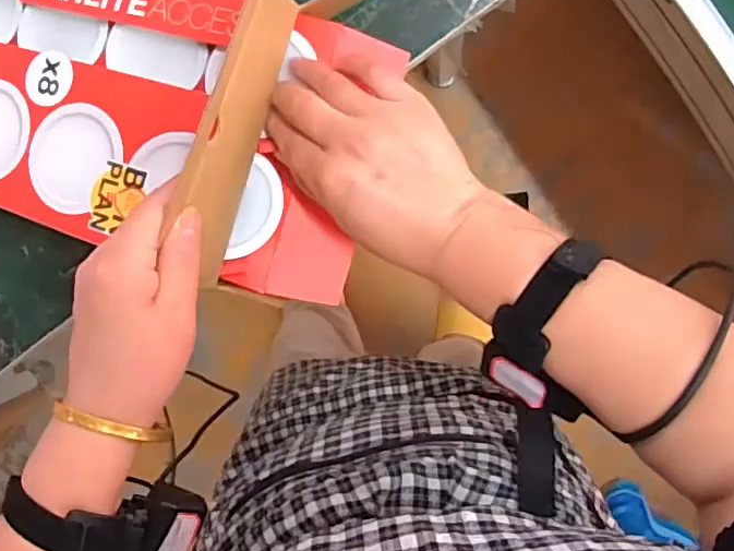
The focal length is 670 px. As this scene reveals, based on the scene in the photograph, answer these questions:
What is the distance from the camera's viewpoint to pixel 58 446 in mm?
295

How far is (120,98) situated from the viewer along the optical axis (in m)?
0.407

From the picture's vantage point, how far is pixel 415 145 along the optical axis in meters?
0.351

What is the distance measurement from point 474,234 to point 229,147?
14.0 cm

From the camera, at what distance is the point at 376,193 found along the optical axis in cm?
34.7

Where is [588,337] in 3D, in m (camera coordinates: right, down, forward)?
(0.108, 0.032, 0.314)

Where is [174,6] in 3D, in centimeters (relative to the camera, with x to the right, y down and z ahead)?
(-12.1, -17.0, 38.9)

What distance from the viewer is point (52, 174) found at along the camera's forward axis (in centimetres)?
40.6

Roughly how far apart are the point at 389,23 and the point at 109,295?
0.271 meters

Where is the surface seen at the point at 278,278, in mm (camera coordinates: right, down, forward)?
(-55, 2, 415)

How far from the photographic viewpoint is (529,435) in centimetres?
37.6

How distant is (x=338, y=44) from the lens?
1.295 feet

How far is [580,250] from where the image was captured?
1.066 feet

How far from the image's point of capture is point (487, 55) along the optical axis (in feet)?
3.854
